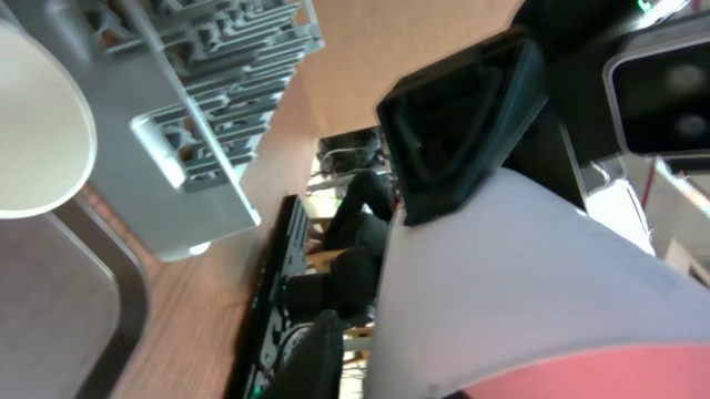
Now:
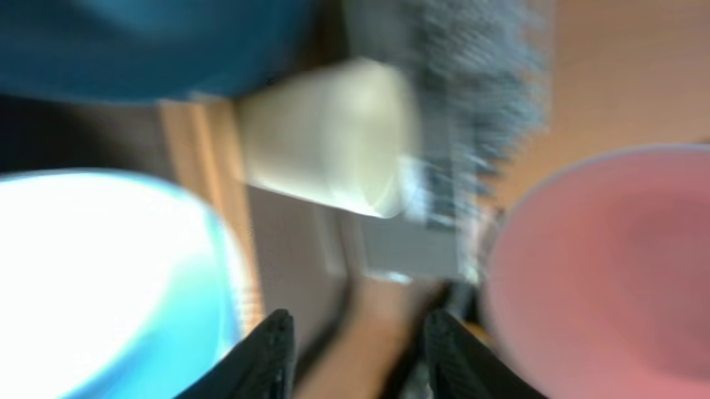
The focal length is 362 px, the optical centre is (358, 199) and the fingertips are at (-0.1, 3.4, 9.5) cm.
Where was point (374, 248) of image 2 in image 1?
[140, 228]
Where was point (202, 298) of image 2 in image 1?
out of view
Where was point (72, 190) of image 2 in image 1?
out of view
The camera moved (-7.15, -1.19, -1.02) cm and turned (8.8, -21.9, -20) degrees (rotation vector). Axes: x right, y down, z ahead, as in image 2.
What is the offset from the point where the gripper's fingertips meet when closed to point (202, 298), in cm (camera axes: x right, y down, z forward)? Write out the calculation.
In image 1: out of view, so can't triangulate
Estimated depth ≈ 16.1 cm
Right of the camera = (x - centre x) * depth / focal length = (202 - 358) * 16.1 / 362 = -6.9 cm
Down from the camera = (y - centre y) * depth / focal length = (298 - 199) * 16.1 / 362 = 4.4 cm
Offset = (right, down, depth) - fingertips = (-6.9, 4.4, 16.1) - (-0.1, 3.4, 9.5) = (-6.8, 1.0, 6.6) cm
Would the fingertips close on that exact spot? no
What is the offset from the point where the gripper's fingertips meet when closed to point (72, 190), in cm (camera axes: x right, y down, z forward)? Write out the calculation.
In image 1: out of view, so can't triangulate
Estimated depth ≈ 11.5 cm
Right of the camera = (x - centre x) * depth / focal length = (72 - 358) * 11.5 / 362 = -9.1 cm
Down from the camera = (y - centre y) * depth / focal length = (190 - 199) * 11.5 / 362 = -0.3 cm
Offset = (right, down, depth) - fingertips = (-9.1, -0.3, 11.5) - (-0.1, 3.4, 9.5) = (-9.0, -3.7, 2.0) cm
Would the fingertips close on that exact spot? no
